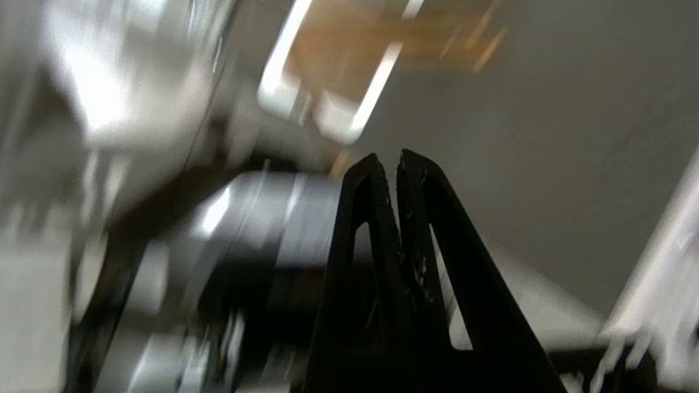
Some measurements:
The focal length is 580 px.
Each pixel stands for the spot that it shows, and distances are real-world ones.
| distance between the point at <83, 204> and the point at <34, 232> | 8.1 centimetres |
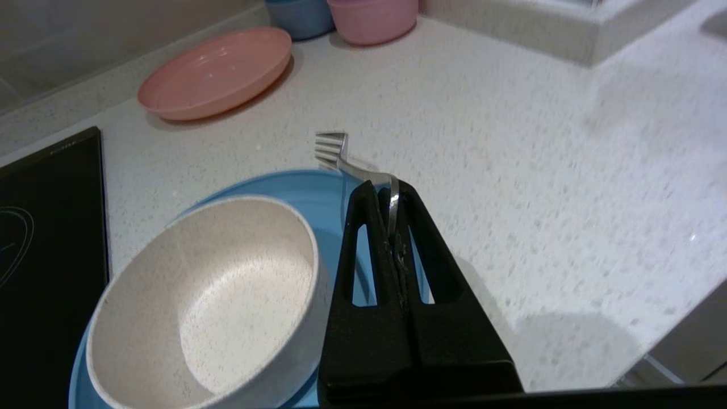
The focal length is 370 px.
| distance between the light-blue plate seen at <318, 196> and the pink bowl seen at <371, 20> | 27.7 centimetres |
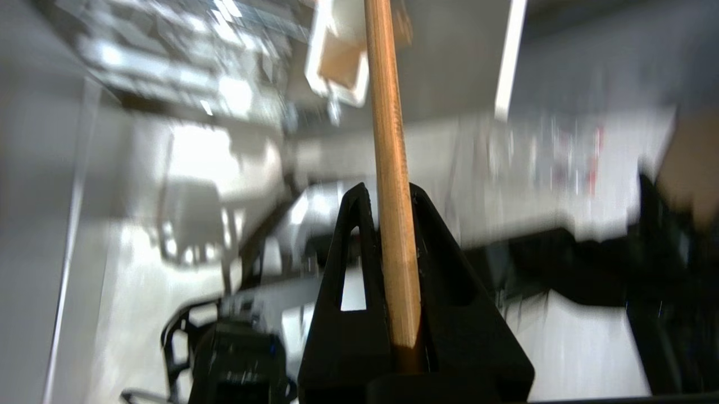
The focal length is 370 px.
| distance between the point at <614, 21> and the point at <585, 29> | 5.5 centimetres |
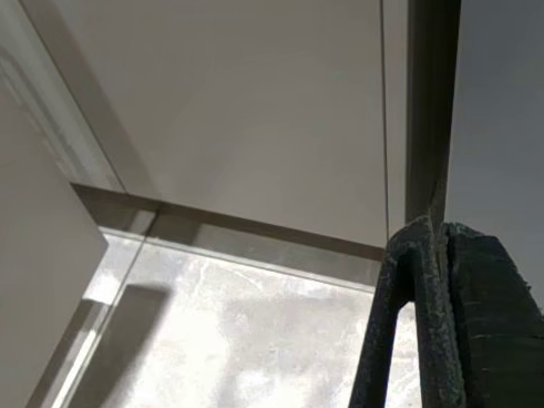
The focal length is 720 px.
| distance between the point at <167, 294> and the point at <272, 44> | 41.1 centimetres |
